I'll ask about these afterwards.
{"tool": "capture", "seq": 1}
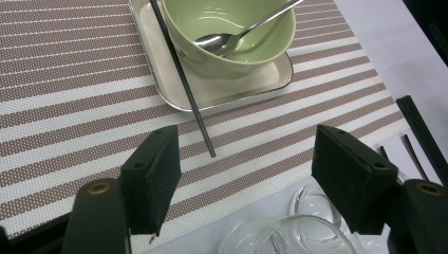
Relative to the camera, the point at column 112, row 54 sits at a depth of 22.4 cm.
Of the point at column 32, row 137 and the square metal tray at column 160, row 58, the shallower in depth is the point at column 32, row 137.
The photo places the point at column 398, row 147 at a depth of 29.3 cm.
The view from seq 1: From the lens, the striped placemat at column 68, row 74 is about 20.5 cm away.
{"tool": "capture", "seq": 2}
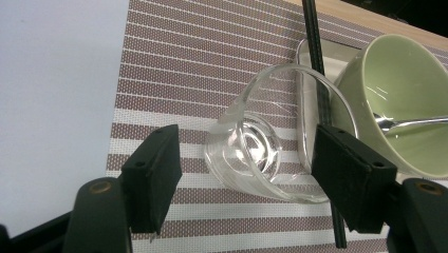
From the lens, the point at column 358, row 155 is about 7.7 cm away.
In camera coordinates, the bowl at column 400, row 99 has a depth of 23.3 cm.
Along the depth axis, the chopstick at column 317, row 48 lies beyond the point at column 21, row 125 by 7.9 cm.
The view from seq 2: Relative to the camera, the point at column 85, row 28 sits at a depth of 17.6 cm.
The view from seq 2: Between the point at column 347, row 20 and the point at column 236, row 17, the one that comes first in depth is the point at column 236, row 17.
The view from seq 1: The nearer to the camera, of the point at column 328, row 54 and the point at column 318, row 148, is the point at column 318, row 148.
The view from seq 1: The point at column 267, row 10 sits 23.6 cm from the camera.
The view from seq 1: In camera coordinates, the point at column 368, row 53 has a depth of 33.7 cm.
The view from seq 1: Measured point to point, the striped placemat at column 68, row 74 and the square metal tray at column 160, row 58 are 8.4 cm apart.
